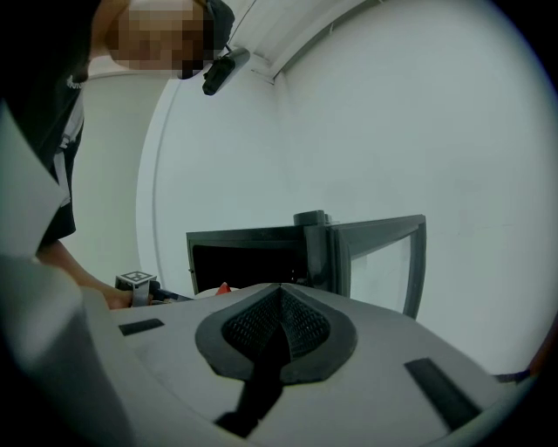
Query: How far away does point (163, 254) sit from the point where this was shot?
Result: The camera sees point (163, 254) at a depth of 21.6 inches.
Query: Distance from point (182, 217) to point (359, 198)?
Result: The estimated distance from point (182, 217) to point (359, 198) is 38.5 inches.
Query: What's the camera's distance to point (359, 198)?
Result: Point (359, 198) appears at a camera distance of 26.0 inches.
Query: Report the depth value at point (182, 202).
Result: From where the picture was taken, point (182, 202) is about 24.8 inches away.
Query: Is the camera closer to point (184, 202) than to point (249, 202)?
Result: Yes.
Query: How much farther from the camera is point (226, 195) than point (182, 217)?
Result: Relative to point (182, 217), point (226, 195) is further back by 5.8 inches.
